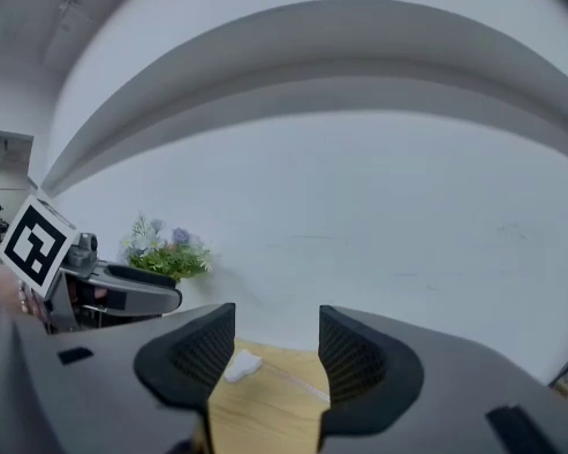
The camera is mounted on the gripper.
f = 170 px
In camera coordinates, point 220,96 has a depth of 41 cm.
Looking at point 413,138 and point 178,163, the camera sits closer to point 413,138.
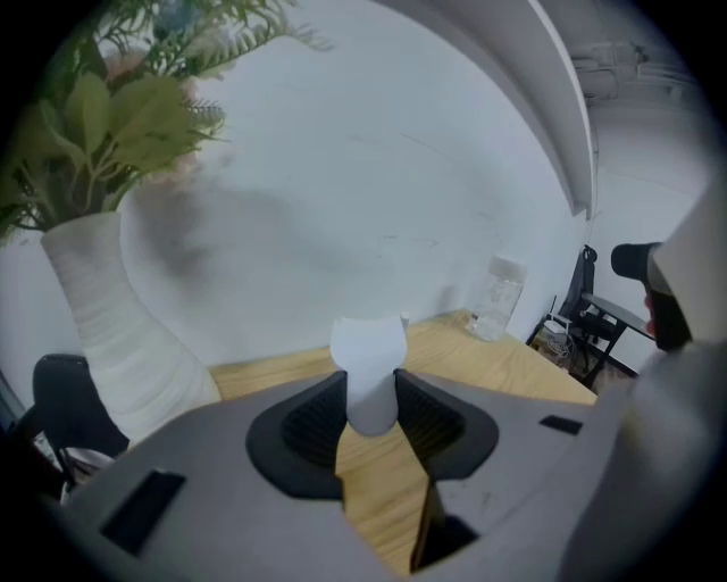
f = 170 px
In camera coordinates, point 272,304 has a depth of 19 cm.
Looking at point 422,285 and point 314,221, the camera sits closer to point 314,221.
